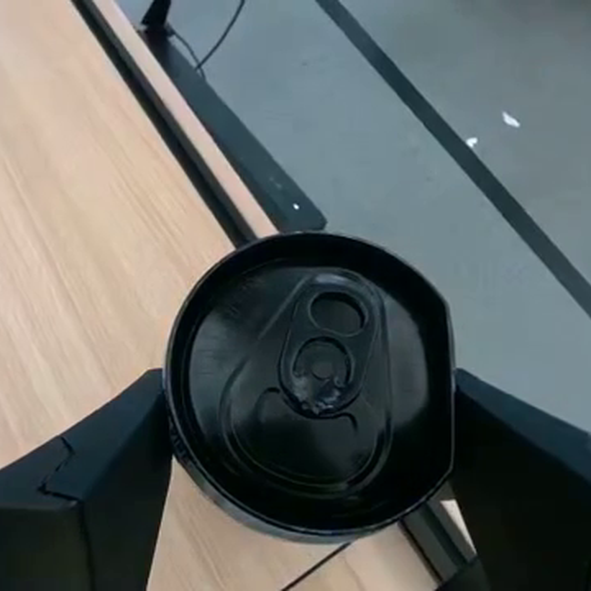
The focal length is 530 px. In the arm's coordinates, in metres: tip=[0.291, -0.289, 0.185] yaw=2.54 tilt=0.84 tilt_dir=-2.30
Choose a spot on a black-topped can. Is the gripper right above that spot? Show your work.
Black-topped can: at (312, 383)
Where the gripper would land: (312, 388)
Error right in the image ≈ -0.004 m
Error up in the image ≈ -0.004 m
Image right, in the arm's axes = (cos(yaw), sin(yaw)) = (cos(2.54), sin(2.54)) = (-0.824, 0.566)
Image up, in the arm's axes = (-sin(yaw), cos(yaw)) = (-0.566, -0.824)
Move = error right * image right + error up * image up = -0.004 * (-0.824, 0.566) + (-0.004) * (-0.566, -0.824) = (0.006, 0.001) m
Goal = tip + move = (0.291, -0.289) + (0.006, 0.001) = (0.297, -0.288) m
Length of the move = sqrt(0.006^2 + 0.001^2) = 0.006 m
Lined up (within 0.02 m)? 0.006 < 0.02, so yes
